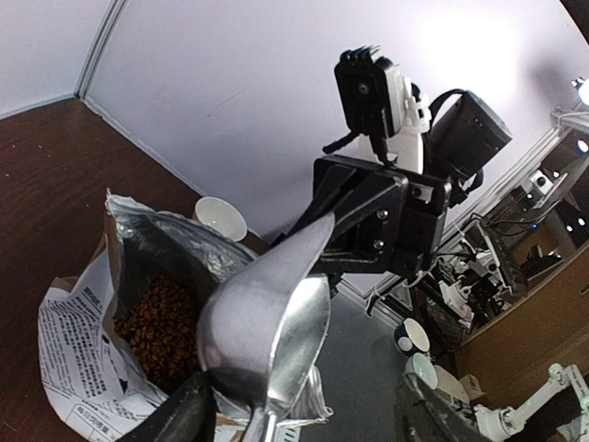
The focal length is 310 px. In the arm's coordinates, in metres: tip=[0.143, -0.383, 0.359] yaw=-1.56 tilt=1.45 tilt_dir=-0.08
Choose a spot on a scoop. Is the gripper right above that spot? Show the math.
Scoop: at (264, 321)
Where the gripper would land: (289, 400)
Gap right in the image ~ -0.026 m
Gap up in the image ~ 0.008 m
Image right, in the arm's axes = (cos(yaw), sin(yaw)) = (cos(-1.56), sin(-1.56)) = (0.011, -1.000)
Image up, in the arm's axes = (-sin(yaw), cos(yaw)) = (1.000, 0.011)
Move = gap right * image right + gap up * image up = -0.026 * (0.011, -1.000) + 0.008 * (1.000, 0.011) = (0.008, 0.026) m
Goal = tip + move = (0.143, -0.383) + (0.008, 0.026) = (0.151, -0.357) m
Length of the move = sqrt(0.008**2 + 0.026**2) = 0.027 m
Lined up (within 0.02 m)? 0.027 >= 0.02, so no
